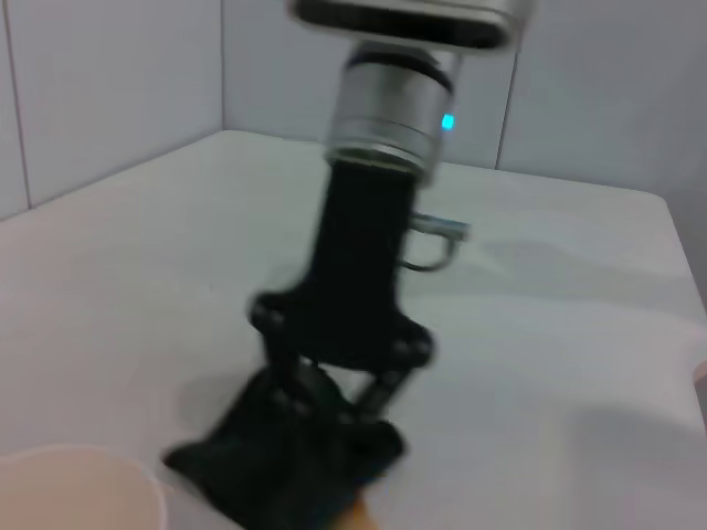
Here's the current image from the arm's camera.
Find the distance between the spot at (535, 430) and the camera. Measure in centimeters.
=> Roughly 39.3cm.
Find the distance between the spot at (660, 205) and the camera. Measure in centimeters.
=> Roughly 80.5cm.
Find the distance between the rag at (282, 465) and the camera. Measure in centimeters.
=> Roughly 32.0cm.
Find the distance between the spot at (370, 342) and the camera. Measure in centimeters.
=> Roughly 30.7cm.
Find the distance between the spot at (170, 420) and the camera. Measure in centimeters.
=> Roughly 37.3cm.
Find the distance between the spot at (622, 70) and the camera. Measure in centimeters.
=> Roughly 80.4cm.
